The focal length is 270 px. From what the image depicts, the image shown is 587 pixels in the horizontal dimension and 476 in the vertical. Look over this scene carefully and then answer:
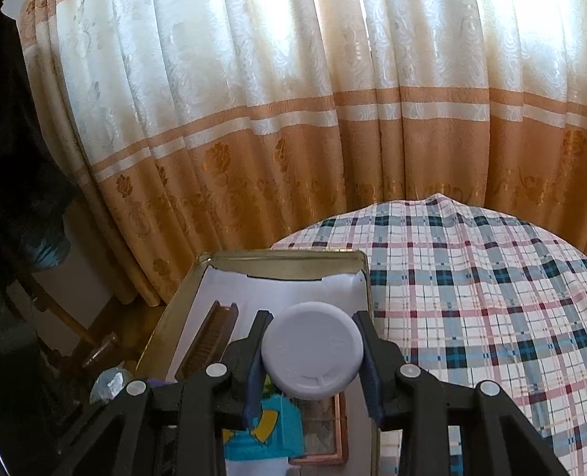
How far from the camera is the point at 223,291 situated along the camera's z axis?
1.011 feet

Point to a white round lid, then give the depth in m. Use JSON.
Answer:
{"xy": [313, 357], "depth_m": 0.088}

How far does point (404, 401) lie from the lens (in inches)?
2.56

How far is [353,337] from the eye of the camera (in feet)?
0.297

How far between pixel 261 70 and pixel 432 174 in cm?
41.8

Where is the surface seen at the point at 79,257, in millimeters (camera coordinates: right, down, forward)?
(-1037, 80, 1022)

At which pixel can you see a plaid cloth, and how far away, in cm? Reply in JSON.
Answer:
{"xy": [507, 297], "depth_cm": 23.4}

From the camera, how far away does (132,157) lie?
2.439ft

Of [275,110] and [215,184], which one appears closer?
[275,110]

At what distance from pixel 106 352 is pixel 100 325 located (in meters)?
0.494

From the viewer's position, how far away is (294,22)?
16.64 inches

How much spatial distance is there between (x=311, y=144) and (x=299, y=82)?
0.148 m

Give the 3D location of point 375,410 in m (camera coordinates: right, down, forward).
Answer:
(0.024, 0.052, 0.068)

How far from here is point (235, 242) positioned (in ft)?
2.568

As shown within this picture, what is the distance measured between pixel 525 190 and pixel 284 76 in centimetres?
66.2

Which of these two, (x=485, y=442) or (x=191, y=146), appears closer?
(x=485, y=442)

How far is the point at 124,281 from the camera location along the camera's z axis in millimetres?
1137

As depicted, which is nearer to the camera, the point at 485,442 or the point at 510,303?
the point at 485,442

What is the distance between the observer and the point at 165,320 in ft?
0.790
